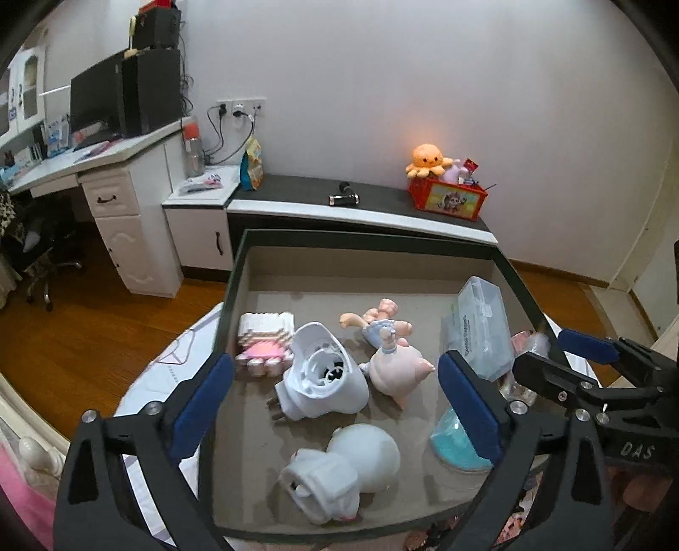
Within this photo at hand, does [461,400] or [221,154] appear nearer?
[461,400]

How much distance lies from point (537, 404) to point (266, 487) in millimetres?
242

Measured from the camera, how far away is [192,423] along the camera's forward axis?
2.67 inches

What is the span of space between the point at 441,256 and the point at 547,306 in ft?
5.734

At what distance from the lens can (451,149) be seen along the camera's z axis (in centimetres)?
108.6

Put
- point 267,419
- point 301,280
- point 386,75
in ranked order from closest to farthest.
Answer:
point 267,419 → point 301,280 → point 386,75

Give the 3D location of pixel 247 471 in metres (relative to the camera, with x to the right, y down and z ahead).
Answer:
(-0.057, 0.127, 0.132)

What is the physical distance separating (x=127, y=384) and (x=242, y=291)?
100.5cm

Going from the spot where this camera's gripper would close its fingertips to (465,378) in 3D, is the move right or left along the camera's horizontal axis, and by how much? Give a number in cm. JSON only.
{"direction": "right", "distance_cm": 5.0}

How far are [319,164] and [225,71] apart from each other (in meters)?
0.670

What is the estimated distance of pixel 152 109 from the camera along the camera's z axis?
692 millimetres

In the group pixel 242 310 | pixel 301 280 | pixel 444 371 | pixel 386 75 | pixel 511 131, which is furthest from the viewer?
pixel 511 131

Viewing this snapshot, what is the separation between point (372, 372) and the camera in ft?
0.562

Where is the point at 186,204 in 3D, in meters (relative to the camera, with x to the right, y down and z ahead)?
(-0.588, -0.299, 0.902)

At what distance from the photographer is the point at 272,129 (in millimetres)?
1051

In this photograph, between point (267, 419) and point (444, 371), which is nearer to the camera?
point (444, 371)

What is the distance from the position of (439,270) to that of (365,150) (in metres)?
1.040

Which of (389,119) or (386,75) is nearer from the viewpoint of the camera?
(386,75)

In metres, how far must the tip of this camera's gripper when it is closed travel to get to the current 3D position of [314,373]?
0.037

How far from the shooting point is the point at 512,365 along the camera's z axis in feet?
0.492

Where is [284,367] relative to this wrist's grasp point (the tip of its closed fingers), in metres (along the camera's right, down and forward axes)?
(-0.034, 0.027, 0.045)

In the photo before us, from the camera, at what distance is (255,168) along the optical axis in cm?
104.1

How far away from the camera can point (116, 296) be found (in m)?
1.027

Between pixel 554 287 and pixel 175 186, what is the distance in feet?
8.376

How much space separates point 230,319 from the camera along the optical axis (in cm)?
17.6

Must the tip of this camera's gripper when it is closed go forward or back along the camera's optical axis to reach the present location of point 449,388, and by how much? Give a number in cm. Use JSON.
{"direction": "back", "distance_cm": 3.6}

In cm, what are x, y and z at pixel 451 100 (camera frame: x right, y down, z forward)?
(54.9, -83.1, 91.4)
